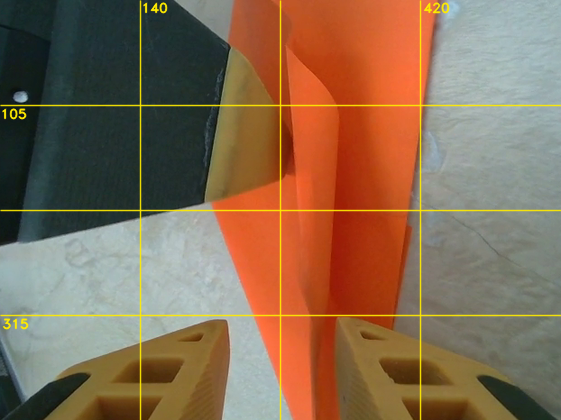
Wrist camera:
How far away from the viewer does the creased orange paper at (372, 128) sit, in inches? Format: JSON {"value_in": 4.5}
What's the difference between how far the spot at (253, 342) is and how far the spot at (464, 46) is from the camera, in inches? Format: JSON {"value_in": 1.6}
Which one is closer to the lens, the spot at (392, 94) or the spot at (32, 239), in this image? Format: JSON {"value": "spot at (32, 239)"}
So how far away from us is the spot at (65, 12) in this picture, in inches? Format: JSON {"value_in": 2.5}
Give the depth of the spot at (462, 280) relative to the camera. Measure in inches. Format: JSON {"value_in": 3.8}
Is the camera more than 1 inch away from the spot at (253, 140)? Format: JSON {"value": true}
